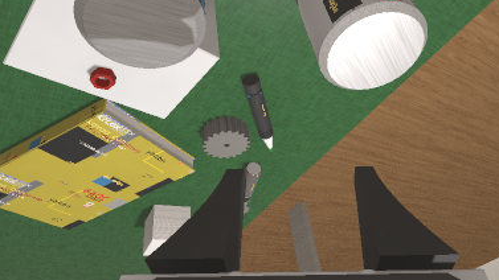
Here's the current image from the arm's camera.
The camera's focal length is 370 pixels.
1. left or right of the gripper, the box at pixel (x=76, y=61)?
left
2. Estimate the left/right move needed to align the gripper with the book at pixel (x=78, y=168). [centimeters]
left: 23.5 centimeters
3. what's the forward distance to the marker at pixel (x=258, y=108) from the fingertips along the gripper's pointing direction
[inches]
about 8.0 inches
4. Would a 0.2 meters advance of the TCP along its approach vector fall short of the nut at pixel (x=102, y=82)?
nope
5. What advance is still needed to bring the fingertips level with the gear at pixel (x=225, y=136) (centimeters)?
about 19.8 centimeters
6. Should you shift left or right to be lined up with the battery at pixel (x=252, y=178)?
left
